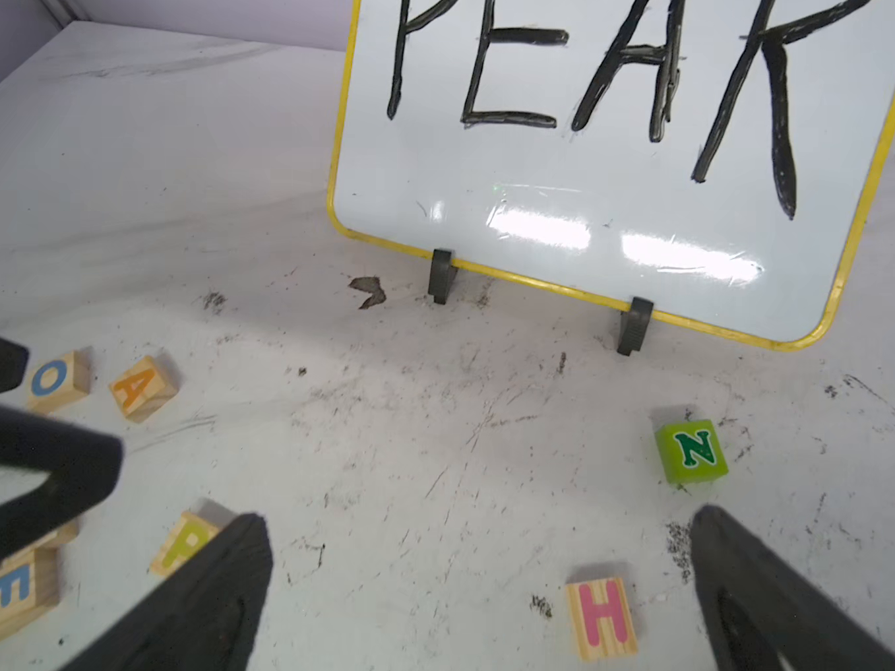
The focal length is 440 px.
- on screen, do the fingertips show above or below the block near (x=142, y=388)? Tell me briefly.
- The fingertips appear below the block near (x=142, y=388) in the photo.
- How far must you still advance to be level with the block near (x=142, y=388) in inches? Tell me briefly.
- Looks like 6.8 inches.
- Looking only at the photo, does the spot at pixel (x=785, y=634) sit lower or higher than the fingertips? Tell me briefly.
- The spot at pixel (x=785, y=634) is lower in the photo.
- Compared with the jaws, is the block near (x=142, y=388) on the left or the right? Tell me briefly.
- Should be left.
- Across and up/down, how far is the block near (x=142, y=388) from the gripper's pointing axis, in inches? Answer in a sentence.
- It's 8.9 inches left and 4.1 inches down in the gripper's frame.
